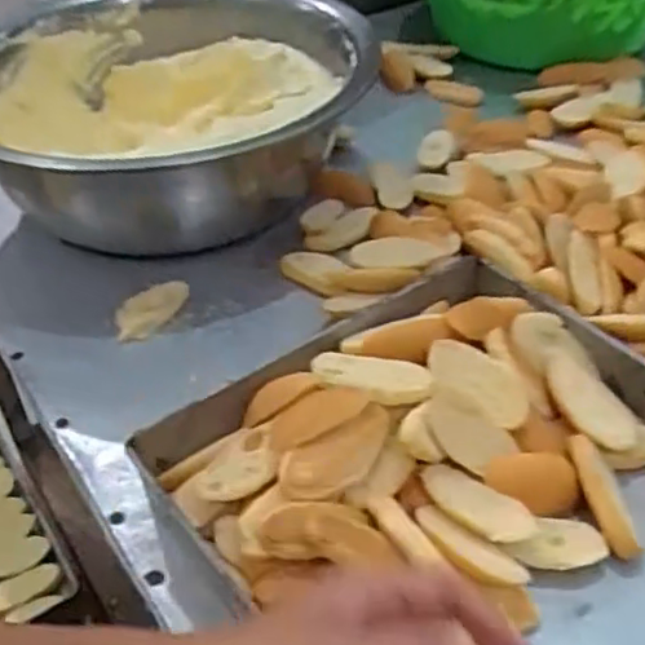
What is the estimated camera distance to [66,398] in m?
0.727

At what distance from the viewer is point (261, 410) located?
627 millimetres

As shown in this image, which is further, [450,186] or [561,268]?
[450,186]

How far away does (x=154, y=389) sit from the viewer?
2.412ft

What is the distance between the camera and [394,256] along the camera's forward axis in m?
0.829

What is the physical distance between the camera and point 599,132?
102.3 centimetres

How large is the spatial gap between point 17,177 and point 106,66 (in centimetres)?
29.1

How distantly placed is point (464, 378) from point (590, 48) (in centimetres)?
71.1

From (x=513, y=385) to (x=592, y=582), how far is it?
0.492ft

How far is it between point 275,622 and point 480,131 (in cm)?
85.5

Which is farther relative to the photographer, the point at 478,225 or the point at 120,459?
the point at 478,225

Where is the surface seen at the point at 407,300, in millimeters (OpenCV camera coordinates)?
(73, -18, 720)

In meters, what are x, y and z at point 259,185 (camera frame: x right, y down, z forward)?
(-0.068, -0.146, 0.894)

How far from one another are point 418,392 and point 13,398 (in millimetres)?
944

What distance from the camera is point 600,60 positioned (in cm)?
116.9

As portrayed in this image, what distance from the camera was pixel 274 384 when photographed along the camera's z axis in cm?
62.9

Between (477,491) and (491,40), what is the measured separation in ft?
2.688

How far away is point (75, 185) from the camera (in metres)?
0.852

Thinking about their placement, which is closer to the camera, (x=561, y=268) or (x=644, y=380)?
(x=644, y=380)

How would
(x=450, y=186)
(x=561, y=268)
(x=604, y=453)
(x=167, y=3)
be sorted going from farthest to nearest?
(x=167, y=3)
(x=450, y=186)
(x=561, y=268)
(x=604, y=453)

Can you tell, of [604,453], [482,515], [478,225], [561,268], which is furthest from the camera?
[478,225]

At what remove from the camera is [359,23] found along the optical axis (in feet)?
3.225

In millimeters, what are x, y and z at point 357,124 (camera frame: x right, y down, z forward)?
(45, -261, 1114)
